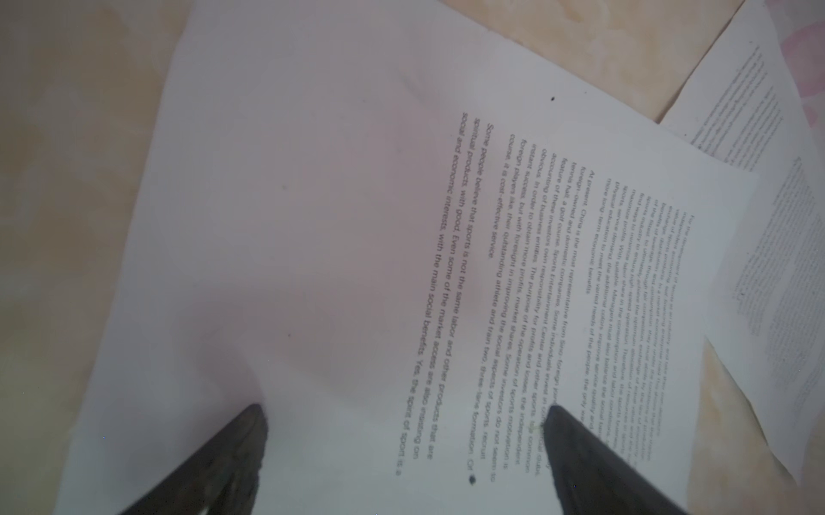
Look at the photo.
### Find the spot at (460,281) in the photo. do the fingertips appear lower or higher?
In the photo, the fingertips appear lower than the spot at (460,281).

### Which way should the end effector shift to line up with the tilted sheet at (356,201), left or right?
My answer: left.

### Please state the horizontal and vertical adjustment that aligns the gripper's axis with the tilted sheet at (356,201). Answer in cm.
Move 1.7 centimeters left and 5.6 centimeters up.

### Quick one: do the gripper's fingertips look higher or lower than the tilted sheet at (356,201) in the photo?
In the photo, the gripper's fingertips appear lower than the tilted sheet at (356,201).

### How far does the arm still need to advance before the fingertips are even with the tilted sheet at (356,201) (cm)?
Approx. 4.8 centimeters.

